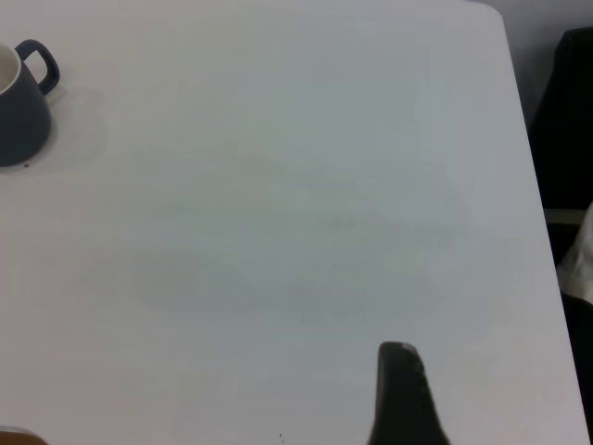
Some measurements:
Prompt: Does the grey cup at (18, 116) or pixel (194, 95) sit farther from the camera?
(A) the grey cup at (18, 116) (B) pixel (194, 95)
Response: B

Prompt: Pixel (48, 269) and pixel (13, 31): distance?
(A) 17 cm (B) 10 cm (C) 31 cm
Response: C

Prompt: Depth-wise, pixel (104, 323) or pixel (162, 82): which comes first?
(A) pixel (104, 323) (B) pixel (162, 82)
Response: A

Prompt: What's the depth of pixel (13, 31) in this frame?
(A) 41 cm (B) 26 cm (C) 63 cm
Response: C

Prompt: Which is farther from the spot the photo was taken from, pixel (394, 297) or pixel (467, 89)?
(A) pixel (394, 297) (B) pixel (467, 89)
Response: B

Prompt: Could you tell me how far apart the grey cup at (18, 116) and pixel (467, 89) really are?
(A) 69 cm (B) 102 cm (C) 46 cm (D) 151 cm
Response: C

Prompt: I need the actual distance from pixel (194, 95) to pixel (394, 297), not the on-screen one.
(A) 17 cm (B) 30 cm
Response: B

